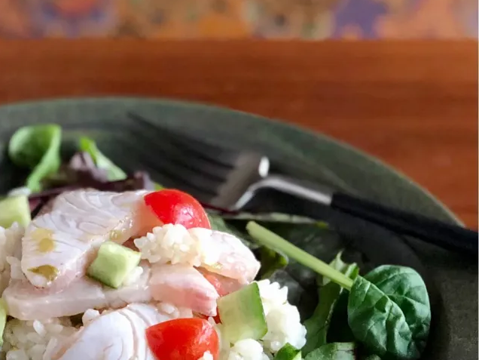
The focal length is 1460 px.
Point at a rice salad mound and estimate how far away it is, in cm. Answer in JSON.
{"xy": [102, 330], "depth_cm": 49.6}
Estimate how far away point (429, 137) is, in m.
0.716
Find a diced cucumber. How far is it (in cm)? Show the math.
Position in the image: (242, 315)
Endpoints: (242, 340), (244, 286)
Size in pixels = √((244 − 242)² + (340 − 286)²) = 54 px
Real size ≈ 1.9 cm
Distance from the camera = focal length × real size / size in pixels = 1460 × 1.9 / 54 = 51.4 cm
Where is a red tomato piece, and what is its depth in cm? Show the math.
Position in the image: (182, 343)
Endpoints: (150, 348), (218, 337)
Size in pixels = √((218 − 150)² + (348 − 337)²) = 69 px
Real size ≈ 2.3 cm
Distance from the camera = focal length × real size / size in pixels = 1460 × 2.3 / 69 = 48.7 cm
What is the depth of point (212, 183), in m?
0.616
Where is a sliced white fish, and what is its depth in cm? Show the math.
Position in the image: (108, 298)
Endpoints: (4, 300), (212, 287)
Size in pixels = √((212 − 4)² + (300 − 287)²) = 208 px
Real size ≈ 7.3 cm
Distance from the camera = focal length × real size / size in pixels = 1460 × 7.3 / 208 = 51.2 cm
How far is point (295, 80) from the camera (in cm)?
77.1
